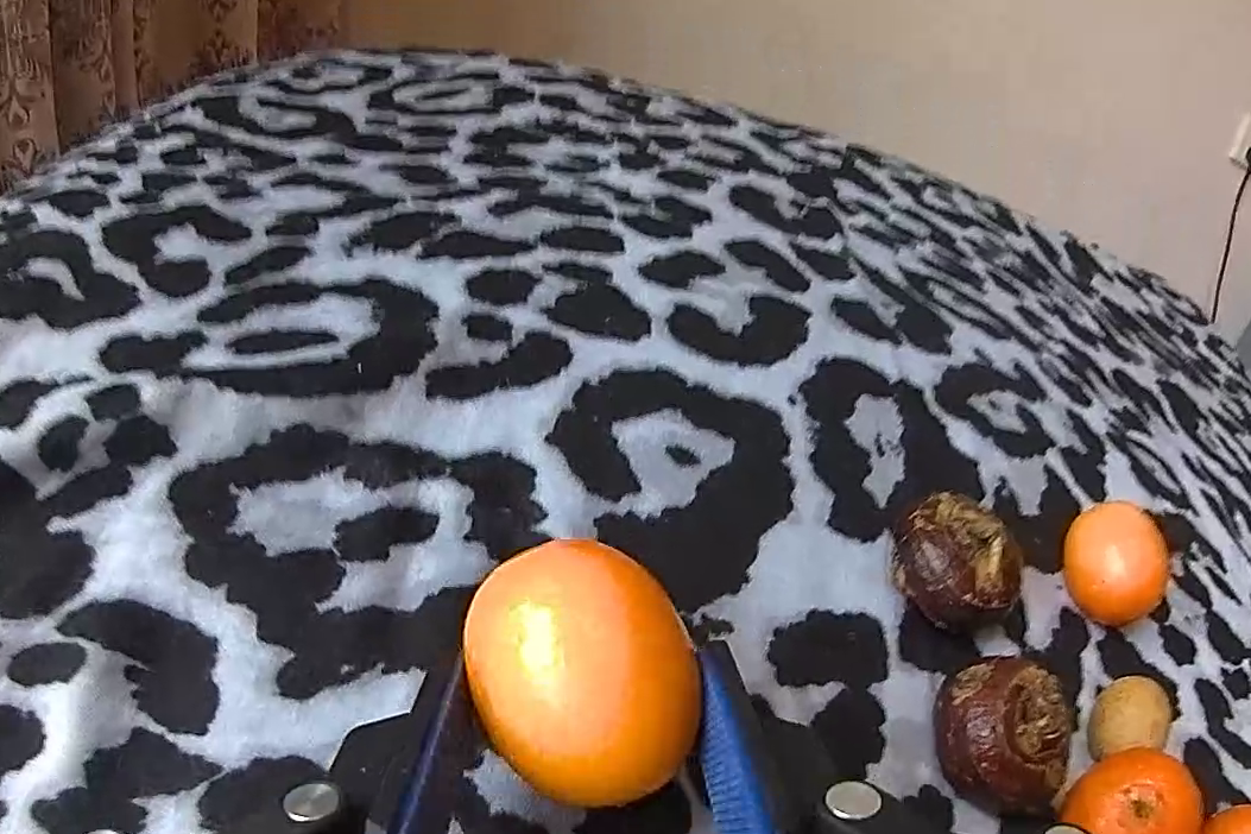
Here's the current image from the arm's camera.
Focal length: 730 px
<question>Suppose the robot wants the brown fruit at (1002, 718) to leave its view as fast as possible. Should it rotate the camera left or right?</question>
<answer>left</answer>
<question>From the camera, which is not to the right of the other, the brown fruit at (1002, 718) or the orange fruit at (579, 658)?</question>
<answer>the orange fruit</answer>
